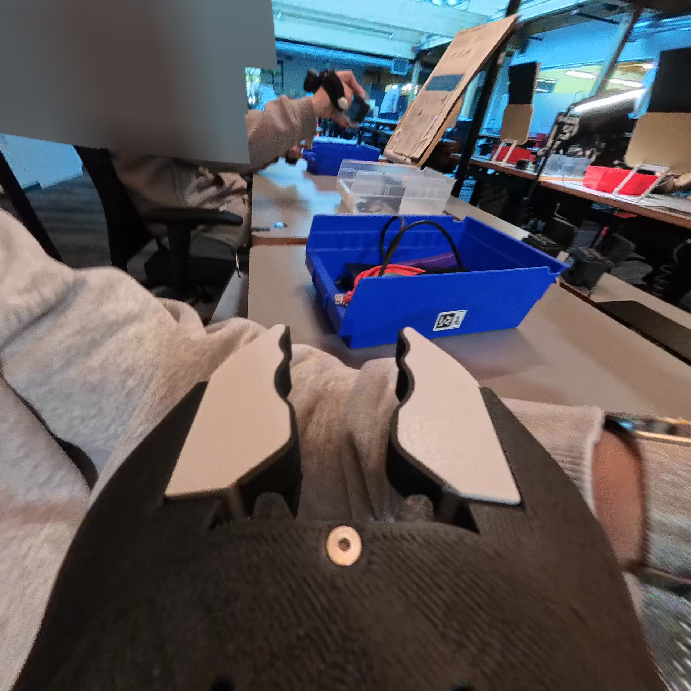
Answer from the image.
8 inches: is the watch @ x=625, y=424 farther than that from the camera? Answer yes or no.
No
Depth check: which is nearer the camera, the leaning cardboard sheet @ x=445, y=89 or the grey sleeve @ x=112, y=336?
The grey sleeve
How far does the camera sit from the blue bin @ x=441, y=299? Report lengths in inches.
Approx. 13.2 inches
